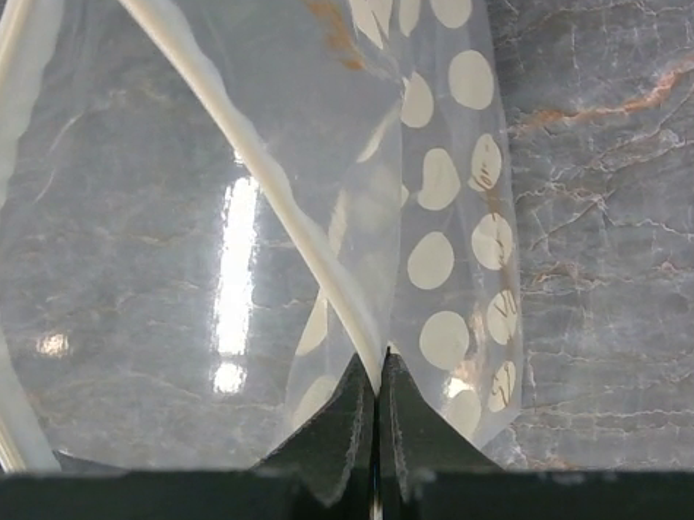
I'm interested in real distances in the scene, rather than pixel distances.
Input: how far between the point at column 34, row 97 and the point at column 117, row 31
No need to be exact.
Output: approximately 7 cm
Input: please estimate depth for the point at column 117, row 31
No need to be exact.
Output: approximately 35 cm
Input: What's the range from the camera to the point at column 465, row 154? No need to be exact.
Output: approximately 30 cm
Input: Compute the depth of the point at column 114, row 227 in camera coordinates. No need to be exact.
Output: approximately 37 cm
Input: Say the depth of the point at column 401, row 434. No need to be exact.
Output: approximately 9 cm
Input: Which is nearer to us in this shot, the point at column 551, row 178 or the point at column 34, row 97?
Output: the point at column 551, row 178
